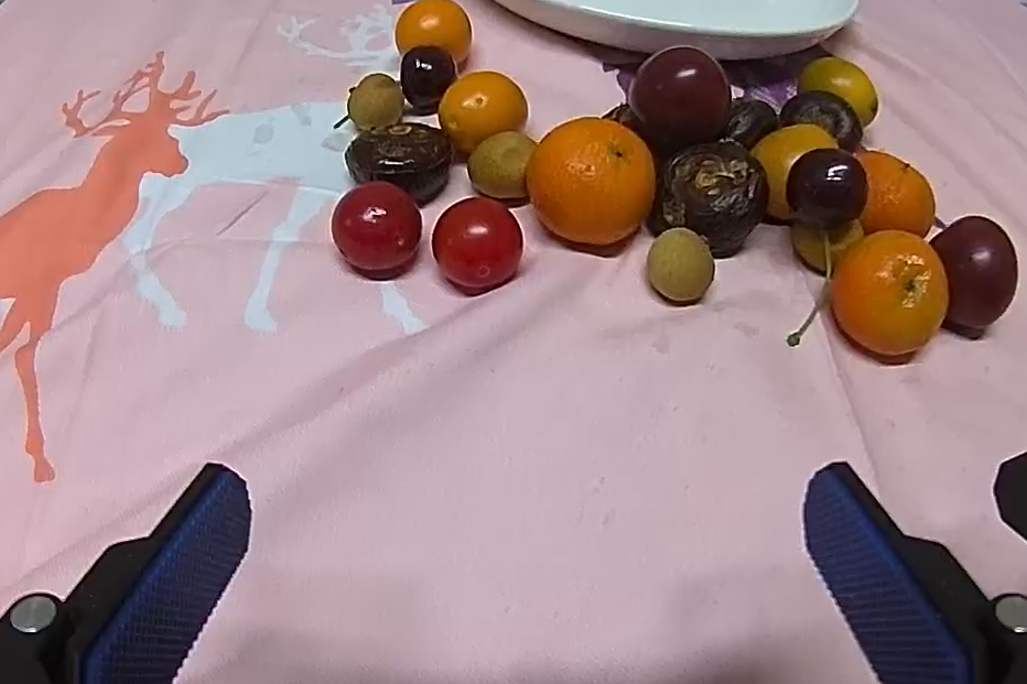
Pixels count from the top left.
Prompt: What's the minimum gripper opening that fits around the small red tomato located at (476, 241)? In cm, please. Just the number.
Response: 2.9

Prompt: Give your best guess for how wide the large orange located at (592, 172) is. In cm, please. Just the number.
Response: 4.4

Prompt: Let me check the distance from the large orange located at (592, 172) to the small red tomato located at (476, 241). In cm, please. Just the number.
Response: 4.5

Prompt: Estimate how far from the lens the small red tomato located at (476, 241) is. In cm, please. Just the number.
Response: 21.7

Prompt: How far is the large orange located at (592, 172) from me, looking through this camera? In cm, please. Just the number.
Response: 22.3

